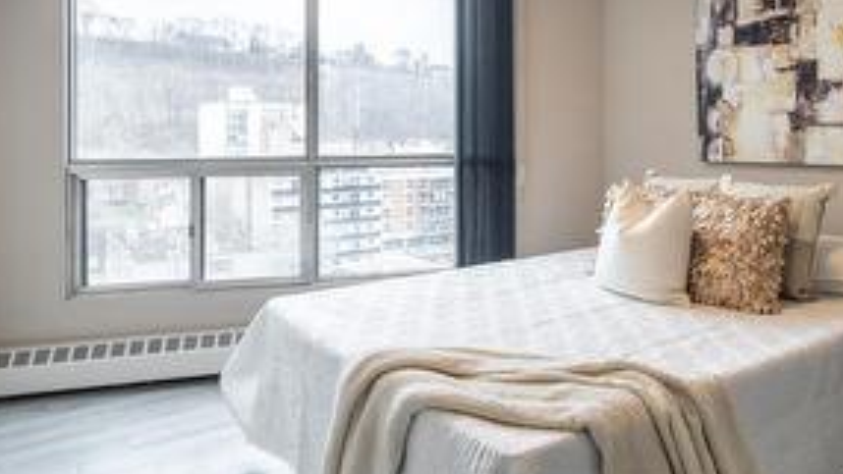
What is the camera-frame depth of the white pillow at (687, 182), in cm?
308.0
